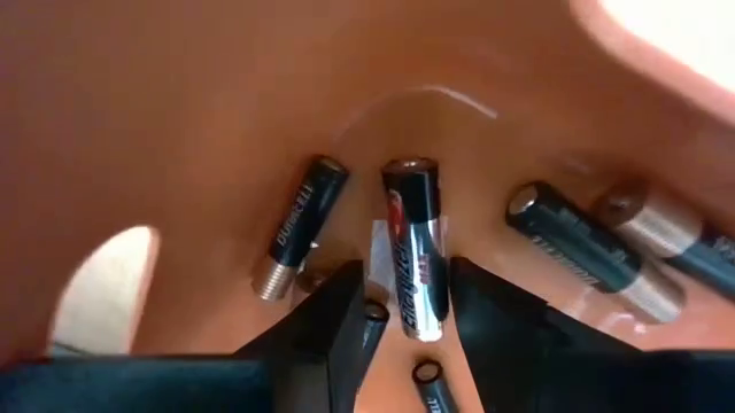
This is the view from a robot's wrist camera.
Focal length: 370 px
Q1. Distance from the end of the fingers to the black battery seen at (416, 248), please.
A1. 1.9 centimetres in a straight line.

